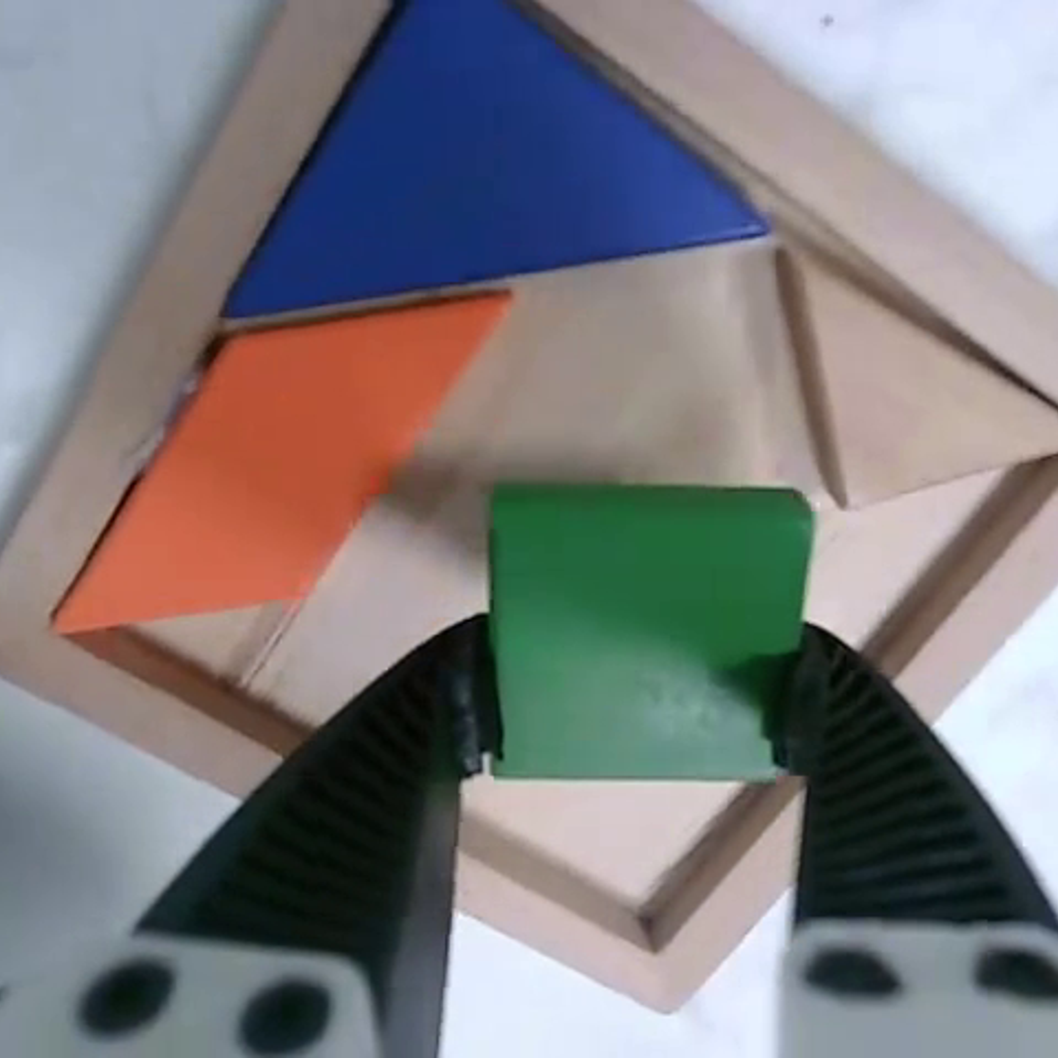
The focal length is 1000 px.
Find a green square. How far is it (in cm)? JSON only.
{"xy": [649, 629], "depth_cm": 11.8}
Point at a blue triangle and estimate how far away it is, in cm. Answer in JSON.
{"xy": [479, 155], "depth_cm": 11.8}
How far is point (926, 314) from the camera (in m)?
0.130
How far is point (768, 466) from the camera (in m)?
0.142
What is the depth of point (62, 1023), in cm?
7.0
